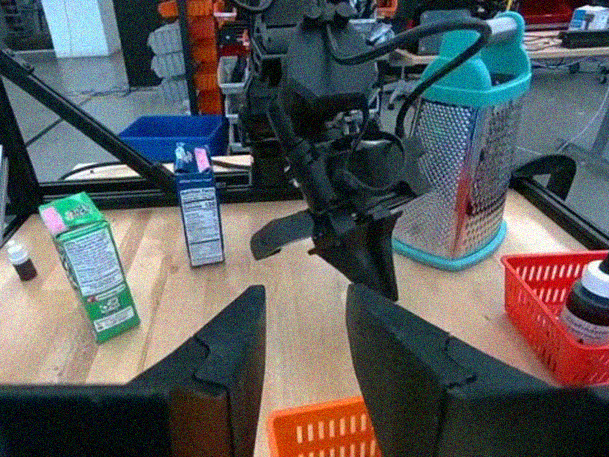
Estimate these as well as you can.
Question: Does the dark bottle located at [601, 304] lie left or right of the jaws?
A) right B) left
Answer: A

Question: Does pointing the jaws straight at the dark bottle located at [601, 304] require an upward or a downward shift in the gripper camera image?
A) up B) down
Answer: B

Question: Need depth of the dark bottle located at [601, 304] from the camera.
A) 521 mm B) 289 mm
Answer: B

